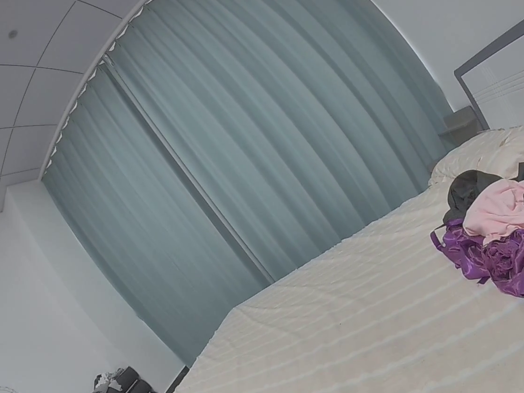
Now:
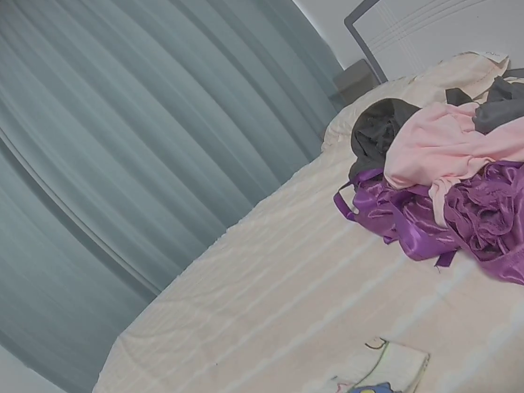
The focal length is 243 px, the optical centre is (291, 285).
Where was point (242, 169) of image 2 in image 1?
[358, 191]
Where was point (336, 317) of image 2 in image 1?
[419, 303]
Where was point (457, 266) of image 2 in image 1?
[487, 284]
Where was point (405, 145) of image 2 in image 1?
[477, 209]
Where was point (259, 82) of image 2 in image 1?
[379, 118]
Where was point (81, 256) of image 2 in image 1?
[214, 239]
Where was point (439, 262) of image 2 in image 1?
[480, 281]
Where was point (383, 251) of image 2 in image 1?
[453, 272]
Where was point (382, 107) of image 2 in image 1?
[470, 175]
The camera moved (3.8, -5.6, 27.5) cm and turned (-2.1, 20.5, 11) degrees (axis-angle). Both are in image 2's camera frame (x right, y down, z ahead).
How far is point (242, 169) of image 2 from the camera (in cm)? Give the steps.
In image 1: (358, 191)
Lens distortion: too large to triangulate
Depth ≈ 123.9 cm
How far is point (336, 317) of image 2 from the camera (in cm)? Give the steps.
In image 1: (419, 303)
Lens distortion: too large to triangulate
Depth ≈ 29.3 cm
